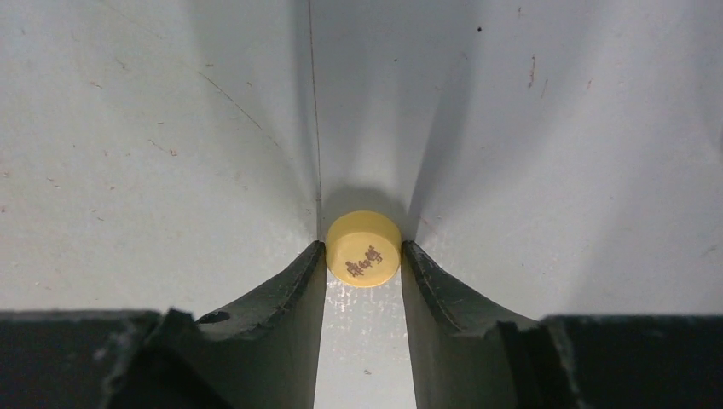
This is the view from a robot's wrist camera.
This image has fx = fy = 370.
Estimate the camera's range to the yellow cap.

134 millimetres.

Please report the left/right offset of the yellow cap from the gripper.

Right: 1 millimetre.

